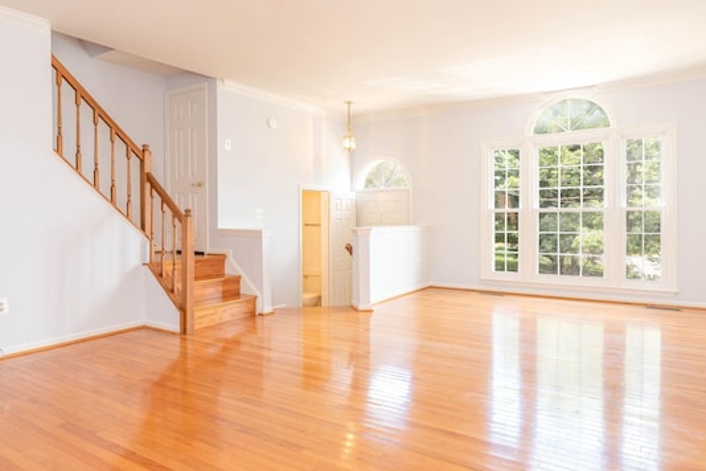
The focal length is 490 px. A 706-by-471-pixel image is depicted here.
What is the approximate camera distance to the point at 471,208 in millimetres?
7530

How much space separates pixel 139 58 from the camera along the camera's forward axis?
5708 millimetres

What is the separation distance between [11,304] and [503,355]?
4.13 meters

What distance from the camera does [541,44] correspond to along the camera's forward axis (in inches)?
195

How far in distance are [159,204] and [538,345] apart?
4.77 meters

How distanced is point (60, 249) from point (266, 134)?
3169 millimetres

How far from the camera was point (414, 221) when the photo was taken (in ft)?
26.4

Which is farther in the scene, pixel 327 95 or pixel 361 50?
pixel 327 95

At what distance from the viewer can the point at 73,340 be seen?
4.46 meters

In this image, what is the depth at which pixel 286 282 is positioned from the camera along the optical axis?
699cm

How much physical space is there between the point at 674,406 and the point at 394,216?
539cm

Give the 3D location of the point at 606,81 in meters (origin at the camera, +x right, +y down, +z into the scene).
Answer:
(3.23, -1.97, 6.44)

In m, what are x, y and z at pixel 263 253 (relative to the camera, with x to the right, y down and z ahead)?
(-1.04, 0.21, 5.72)

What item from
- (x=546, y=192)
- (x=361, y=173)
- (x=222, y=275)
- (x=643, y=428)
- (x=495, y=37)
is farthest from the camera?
(x=361, y=173)

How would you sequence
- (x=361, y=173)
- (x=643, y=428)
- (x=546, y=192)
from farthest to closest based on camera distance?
(x=361, y=173) → (x=546, y=192) → (x=643, y=428)

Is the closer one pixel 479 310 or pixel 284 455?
pixel 284 455

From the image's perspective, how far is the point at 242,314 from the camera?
18.6 ft

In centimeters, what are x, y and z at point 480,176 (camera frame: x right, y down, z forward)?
(189, -88, 743)

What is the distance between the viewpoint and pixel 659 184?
21.0ft

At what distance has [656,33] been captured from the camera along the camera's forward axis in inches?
187

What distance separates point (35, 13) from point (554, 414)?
16.2ft

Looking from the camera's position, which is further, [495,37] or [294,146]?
[294,146]

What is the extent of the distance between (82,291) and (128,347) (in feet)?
2.42
